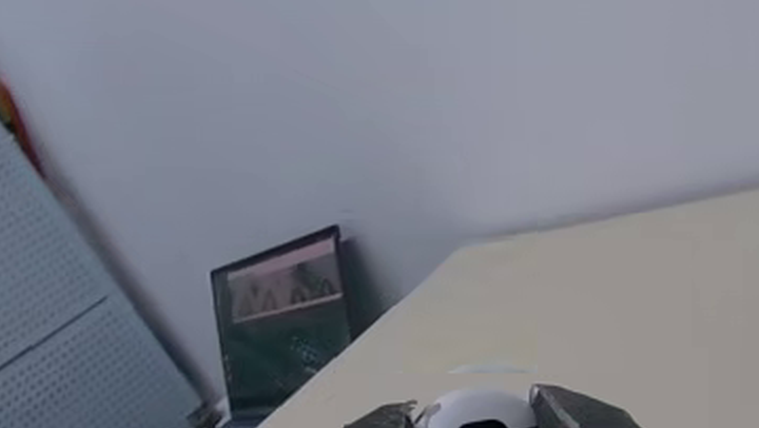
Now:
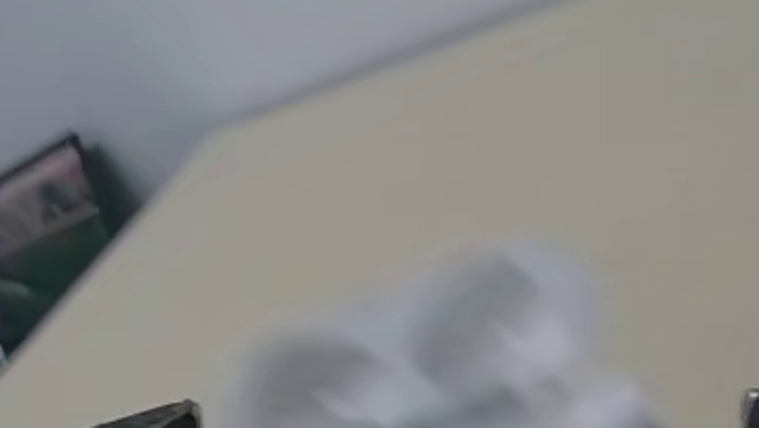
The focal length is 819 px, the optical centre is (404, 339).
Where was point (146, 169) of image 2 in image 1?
[394, 270]
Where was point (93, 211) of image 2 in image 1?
[337, 297]
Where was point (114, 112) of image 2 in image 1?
[375, 214]
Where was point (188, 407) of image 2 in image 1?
on the gripper
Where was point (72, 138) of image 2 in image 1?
[334, 229]
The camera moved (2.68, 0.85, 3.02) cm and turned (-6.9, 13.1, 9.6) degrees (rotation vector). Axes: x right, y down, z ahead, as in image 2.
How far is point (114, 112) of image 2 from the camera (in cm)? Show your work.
In image 1: (375, 214)
Lens distortion: small
Corrected for the turn = (375, 214) rotated by (6.9, -13.1, -9.6) degrees = (149, 127)
Shift in x = 149 - 114 = 35 px
Pixels from centre = 149 - 404 = -255 px
Depth = (focal length × move right - pixels from centre × move ahead) / shift = (819 × 2.68 - (-255) × 3.02) / 35 = (2194.92 - (-770.1)) / 35 = 2965.02 / 35 = 84.7 cm
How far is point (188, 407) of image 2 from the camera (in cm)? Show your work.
In image 1: it moves with the camera, so can't triangulate
Estimated depth ≈ 11.0 cm
